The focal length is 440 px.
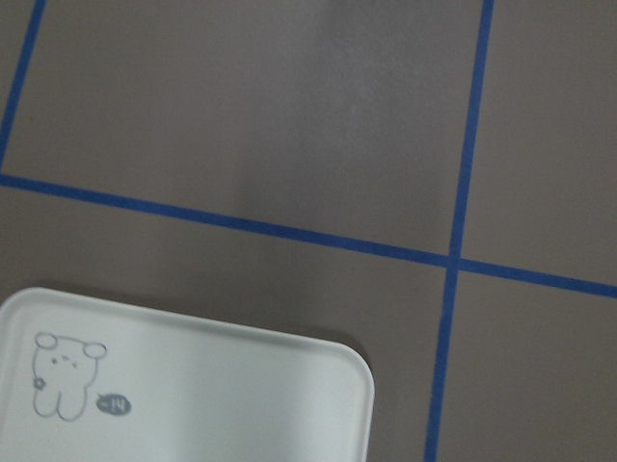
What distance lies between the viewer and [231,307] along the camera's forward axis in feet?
1.222

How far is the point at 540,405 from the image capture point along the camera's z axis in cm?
36.3

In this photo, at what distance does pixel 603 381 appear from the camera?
0.366 meters

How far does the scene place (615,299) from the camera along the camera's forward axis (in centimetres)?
37.4

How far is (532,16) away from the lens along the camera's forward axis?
40.5cm

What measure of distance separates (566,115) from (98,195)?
0.417m

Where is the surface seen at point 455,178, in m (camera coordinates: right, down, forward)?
(0.128, -0.044, 0.387)

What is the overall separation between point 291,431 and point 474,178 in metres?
0.263

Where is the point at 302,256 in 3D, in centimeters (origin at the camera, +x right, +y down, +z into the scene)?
(-0.5, 2.3, 37.8)

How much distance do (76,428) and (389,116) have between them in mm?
369

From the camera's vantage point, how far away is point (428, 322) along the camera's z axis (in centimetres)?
37.1

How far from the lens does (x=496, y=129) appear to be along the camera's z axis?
0.392 metres

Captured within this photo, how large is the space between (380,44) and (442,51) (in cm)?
5.6

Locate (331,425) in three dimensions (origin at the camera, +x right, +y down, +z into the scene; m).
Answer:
(0.018, 0.159, 0.359)

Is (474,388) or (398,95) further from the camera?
(398,95)

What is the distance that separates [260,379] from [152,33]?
0.320m

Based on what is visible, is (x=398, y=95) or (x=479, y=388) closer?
(x=479, y=388)

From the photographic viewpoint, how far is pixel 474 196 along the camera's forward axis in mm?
385

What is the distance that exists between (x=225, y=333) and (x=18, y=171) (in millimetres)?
230

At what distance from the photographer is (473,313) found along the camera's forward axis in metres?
0.372

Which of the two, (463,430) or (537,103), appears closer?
(463,430)
